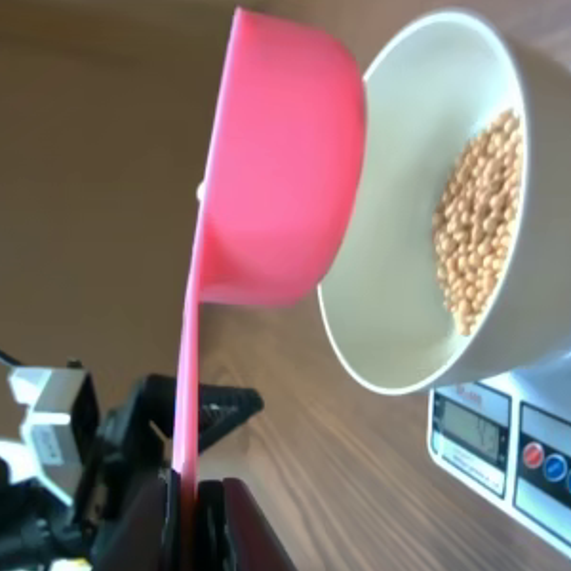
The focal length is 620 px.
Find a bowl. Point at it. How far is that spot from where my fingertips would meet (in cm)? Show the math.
Where the fingertips would meet: pixel (196, 507), depth ≈ 9.5 cm
Bowl: pixel (452, 73), depth ≈ 29.0 cm
Forward = object depth - fingertip depth = 29.0 - 9.5 = 19.5 cm
Right of the fingertips ≈ 12.0 cm
Down from the fingertips ≈ -13.3 cm
Total distance = sqrt(forward^2 + right^2 + down^2) = sqrt(19.5^2 + 12.0^2 + (-13.3)^2) = 26.5 cm
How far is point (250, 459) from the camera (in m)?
0.767
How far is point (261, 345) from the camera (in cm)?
77.0
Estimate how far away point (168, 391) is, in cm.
40.5
